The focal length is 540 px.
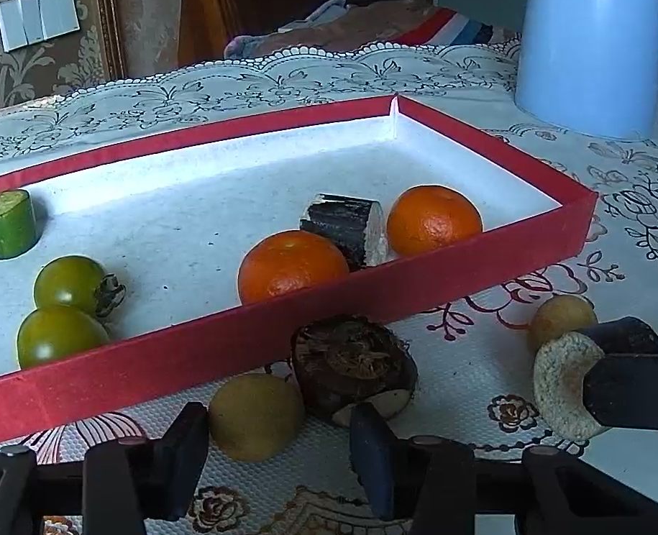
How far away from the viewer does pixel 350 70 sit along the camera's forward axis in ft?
1.972

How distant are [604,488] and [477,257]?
147 millimetres

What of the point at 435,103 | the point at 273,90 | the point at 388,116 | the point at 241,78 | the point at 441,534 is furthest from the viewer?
the point at 241,78

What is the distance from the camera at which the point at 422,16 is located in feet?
5.628

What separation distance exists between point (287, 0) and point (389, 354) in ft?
4.771

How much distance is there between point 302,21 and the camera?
144.4 cm

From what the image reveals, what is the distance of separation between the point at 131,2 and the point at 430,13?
117.6cm

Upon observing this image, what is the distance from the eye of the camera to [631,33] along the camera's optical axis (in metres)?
0.389

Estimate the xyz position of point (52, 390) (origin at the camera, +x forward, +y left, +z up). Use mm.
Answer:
(150, 86, -39)

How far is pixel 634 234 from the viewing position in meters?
0.282

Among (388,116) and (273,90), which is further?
(273,90)

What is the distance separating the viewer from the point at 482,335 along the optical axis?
0.696 feet

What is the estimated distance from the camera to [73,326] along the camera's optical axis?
0.169m

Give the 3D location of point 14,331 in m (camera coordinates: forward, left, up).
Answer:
(0.209, 0.139, -0.028)

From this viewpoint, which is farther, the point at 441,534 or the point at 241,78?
the point at 241,78

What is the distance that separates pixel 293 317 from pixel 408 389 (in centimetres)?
4.6

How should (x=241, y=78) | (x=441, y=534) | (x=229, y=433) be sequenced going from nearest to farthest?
(x=441, y=534)
(x=229, y=433)
(x=241, y=78)

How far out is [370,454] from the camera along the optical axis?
0.370 ft

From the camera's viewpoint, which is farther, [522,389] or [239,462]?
[522,389]

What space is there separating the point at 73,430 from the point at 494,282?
184 mm

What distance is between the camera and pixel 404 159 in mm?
355

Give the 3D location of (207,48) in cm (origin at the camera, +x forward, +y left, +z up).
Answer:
(118.1, 27.8, 52.1)

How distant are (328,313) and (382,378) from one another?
3.7cm
